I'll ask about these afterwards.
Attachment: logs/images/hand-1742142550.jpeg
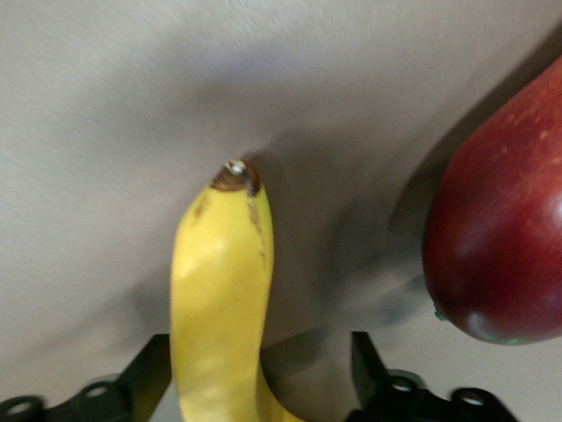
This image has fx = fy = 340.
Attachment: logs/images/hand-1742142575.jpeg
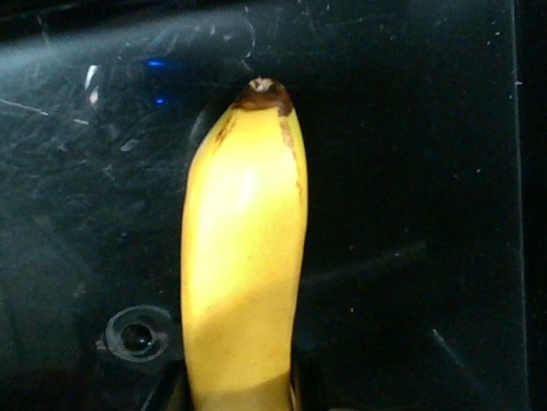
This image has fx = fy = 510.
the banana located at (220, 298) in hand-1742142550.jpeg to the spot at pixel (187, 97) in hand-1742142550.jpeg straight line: 2.7 inches
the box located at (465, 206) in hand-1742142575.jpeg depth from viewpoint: 7.2 inches
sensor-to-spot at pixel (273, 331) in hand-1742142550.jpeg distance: 6.2 inches
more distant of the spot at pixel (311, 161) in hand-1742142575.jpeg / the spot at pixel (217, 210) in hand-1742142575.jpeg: The spot at pixel (311, 161) in hand-1742142575.jpeg
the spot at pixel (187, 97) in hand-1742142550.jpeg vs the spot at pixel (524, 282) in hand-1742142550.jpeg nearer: The spot at pixel (524, 282) in hand-1742142550.jpeg
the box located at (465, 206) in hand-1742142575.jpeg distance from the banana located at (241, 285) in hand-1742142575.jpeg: 3.8 inches
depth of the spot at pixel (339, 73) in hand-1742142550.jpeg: 4.5 inches
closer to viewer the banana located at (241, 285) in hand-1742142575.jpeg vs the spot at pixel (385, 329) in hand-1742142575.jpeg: The banana located at (241, 285) in hand-1742142575.jpeg
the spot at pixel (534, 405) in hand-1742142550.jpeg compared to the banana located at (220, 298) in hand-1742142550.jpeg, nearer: The banana located at (220, 298) in hand-1742142550.jpeg
